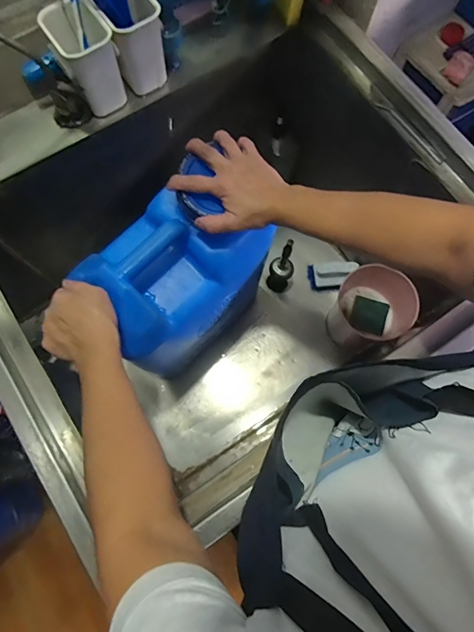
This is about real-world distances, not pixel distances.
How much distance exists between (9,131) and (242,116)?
42.4 centimetres

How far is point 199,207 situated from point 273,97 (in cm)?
36.1

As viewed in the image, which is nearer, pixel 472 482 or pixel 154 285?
pixel 472 482

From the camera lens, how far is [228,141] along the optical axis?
20.76 inches

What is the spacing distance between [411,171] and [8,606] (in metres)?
1.538

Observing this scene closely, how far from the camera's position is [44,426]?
1.544 feet

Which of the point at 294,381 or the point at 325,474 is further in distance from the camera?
the point at 294,381

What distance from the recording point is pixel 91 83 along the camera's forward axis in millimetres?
546

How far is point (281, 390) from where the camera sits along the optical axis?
877 mm

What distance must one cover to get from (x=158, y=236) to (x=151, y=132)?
396 mm

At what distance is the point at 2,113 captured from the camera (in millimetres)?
589

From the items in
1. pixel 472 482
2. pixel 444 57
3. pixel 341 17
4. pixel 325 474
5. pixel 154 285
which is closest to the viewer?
pixel 472 482

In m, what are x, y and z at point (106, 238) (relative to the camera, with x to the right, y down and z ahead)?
(-0.298, -0.177, 0.900)

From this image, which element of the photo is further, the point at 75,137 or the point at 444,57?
the point at 444,57

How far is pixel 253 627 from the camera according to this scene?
8.01 inches

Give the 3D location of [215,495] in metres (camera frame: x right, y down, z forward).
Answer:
(-0.025, 0.210, 0.456)

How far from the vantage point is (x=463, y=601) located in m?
0.147

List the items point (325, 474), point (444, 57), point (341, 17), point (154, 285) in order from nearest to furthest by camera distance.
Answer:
point (325, 474) → point (154, 285) → point (341, 17) → point (444, 57)

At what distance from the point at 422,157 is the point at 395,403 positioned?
46.2 cm

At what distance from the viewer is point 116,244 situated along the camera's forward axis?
22.49 inches

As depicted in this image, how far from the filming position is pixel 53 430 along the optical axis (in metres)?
0.478

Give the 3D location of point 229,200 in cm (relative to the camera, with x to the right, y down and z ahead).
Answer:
(-0.9, -14.4, 49.4)

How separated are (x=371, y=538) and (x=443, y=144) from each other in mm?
587
